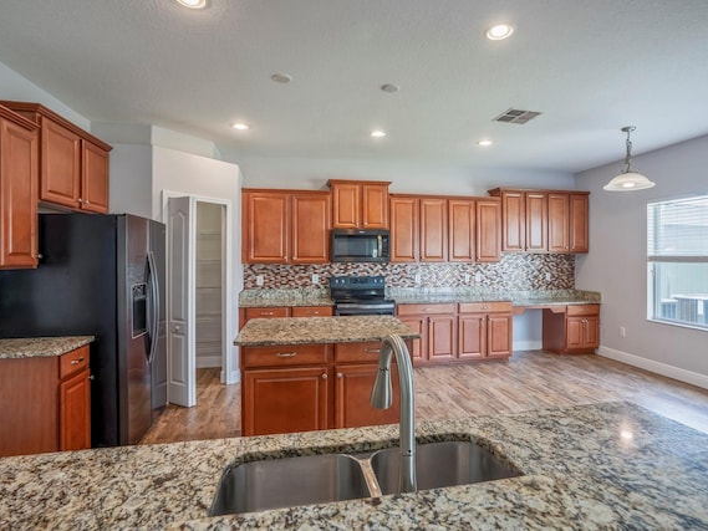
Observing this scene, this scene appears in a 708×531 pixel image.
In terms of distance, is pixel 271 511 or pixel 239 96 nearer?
pixel 271 511

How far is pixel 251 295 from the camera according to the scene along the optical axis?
4.70 meters

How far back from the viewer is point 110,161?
11.6 feet

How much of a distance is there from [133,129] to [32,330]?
82.6 inches

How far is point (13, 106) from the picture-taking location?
2.50 m

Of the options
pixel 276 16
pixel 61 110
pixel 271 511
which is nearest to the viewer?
pixel 271 511

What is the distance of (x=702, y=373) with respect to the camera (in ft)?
12.4

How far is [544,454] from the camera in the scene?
0.93 metres

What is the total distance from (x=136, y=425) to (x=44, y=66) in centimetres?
258

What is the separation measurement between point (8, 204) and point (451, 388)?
3.81m

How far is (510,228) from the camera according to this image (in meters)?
5.07

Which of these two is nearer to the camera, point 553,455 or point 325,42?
point 553,455

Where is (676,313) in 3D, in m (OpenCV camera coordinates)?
(3.75, 0.56, 4.17)

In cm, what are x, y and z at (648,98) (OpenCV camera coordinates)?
(239, -135, 292)

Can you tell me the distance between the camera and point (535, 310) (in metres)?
5.41

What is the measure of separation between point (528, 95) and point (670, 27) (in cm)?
97

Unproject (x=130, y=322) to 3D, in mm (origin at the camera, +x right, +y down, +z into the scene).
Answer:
(-1516, 390, 2602)

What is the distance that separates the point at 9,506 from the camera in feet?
2.46

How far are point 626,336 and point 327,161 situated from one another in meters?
4.52

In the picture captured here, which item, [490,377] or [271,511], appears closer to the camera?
[271,511]

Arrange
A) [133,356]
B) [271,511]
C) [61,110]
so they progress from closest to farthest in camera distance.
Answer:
[271,511] < [133,356] < [61,110]

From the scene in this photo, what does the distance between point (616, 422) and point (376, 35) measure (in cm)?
224

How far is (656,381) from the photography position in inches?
157
